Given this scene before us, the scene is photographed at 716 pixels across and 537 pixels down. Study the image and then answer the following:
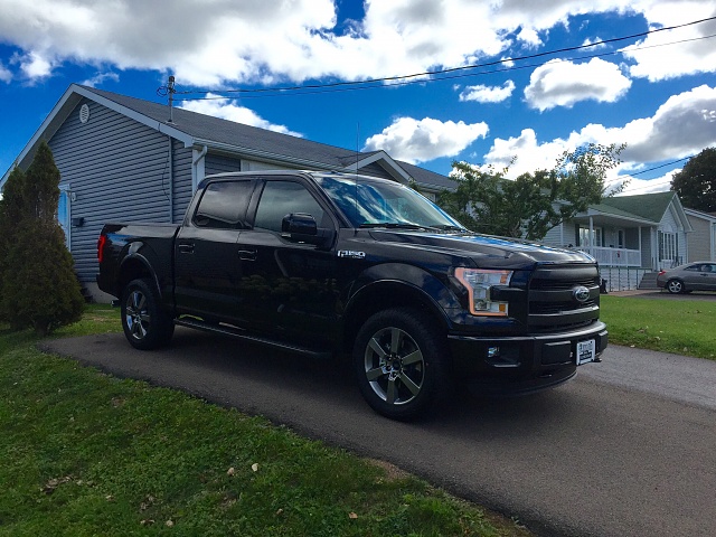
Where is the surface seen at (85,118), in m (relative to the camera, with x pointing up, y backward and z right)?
(4.42, -16.61, -8.00)

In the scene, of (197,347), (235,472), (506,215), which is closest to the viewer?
(235,472)

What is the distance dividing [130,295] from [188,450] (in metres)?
3.11

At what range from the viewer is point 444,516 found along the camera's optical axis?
280 centimetres

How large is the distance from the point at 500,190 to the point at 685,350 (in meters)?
7.72

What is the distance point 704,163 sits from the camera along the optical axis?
58.0 metres

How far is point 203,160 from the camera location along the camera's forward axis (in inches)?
502

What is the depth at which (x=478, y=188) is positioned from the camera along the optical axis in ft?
46.7

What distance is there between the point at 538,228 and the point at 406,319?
11.2 metres

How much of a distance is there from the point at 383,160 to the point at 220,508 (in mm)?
14091

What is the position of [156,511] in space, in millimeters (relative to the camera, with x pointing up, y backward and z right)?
(-1394, -3240, -1157)

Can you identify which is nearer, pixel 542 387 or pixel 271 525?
pixel 271 525

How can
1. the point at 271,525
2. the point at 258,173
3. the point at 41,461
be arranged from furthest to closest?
1. the point at 258,173
2. the point at 41,461
3. the point at 271,525

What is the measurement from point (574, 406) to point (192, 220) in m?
4.03

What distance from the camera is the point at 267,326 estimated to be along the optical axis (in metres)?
4.89

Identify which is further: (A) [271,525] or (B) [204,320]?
(B) [204,320]

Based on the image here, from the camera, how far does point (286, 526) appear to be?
2871 mm

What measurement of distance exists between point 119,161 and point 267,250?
487 inches

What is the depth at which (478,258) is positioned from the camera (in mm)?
3795

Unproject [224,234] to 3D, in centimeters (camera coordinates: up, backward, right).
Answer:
(32, -538, -127)

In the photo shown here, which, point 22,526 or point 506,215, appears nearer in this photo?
point 22,526

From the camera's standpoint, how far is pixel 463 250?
395 centimetres

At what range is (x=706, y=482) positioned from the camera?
3.29m
